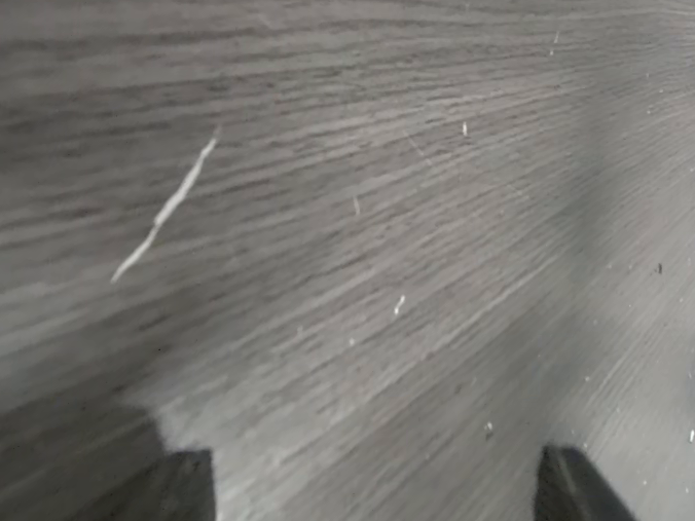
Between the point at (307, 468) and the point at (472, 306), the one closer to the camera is the point at (307, 468).
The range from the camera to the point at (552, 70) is 189 millimetres.
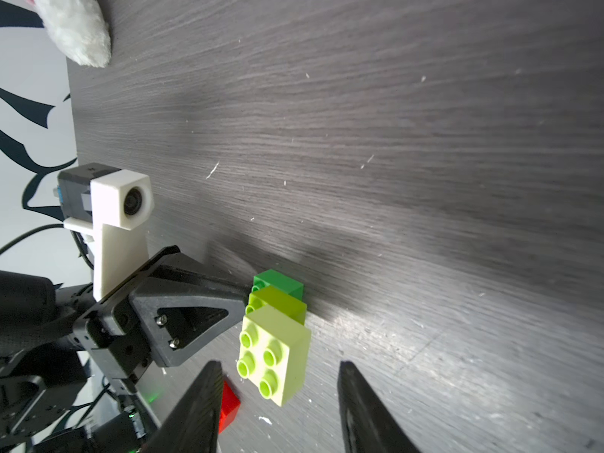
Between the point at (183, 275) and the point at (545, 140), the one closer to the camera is the point at (545, 140).
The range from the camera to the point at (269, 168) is 187 millimetres.
